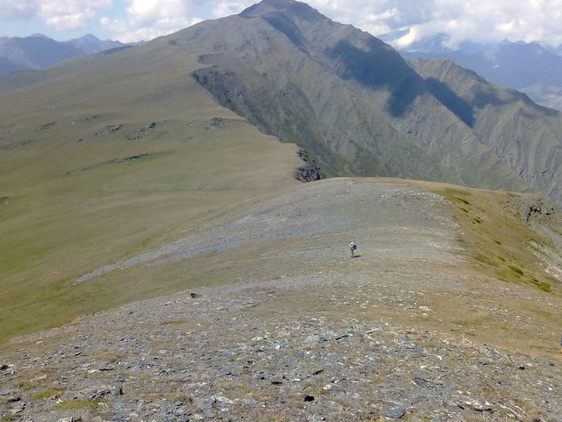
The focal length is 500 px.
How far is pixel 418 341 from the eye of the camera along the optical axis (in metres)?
20.8

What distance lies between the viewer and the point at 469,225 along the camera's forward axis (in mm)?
55234

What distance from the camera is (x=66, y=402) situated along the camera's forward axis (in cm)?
1415

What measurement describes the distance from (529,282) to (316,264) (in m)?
17.9

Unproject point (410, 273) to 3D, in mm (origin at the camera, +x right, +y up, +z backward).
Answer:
(8575, -4189, -33783)

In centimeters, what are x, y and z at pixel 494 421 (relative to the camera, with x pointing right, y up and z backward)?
(587, -580, -1403)

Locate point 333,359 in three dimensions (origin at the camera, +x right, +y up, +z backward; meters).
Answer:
(1.87, -5.37, -18.28)

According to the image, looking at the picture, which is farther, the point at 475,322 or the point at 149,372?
the point at 475,322

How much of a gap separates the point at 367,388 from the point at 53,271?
61.4m

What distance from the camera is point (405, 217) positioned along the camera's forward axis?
5276 centimetres

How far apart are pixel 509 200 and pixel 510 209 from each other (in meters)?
4.37

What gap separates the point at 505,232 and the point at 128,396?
5649 cm

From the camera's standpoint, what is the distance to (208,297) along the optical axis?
32460mm

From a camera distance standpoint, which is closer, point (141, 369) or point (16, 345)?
point (141, 369)

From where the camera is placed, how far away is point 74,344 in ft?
78.0

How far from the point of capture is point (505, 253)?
5147cm

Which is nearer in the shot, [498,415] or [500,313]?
[498,415]

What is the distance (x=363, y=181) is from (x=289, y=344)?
60.9 meters

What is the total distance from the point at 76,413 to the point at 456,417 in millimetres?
10364

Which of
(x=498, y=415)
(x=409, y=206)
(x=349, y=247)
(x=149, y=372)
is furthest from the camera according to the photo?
(x=409, y=206)

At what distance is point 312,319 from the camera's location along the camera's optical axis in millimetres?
23738

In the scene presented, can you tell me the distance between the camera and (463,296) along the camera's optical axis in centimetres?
2975

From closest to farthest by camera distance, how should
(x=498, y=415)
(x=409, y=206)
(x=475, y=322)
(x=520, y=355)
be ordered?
(x=498, y=415), (x=520, y=355), (x=475, y=322), (x=409, y=206)
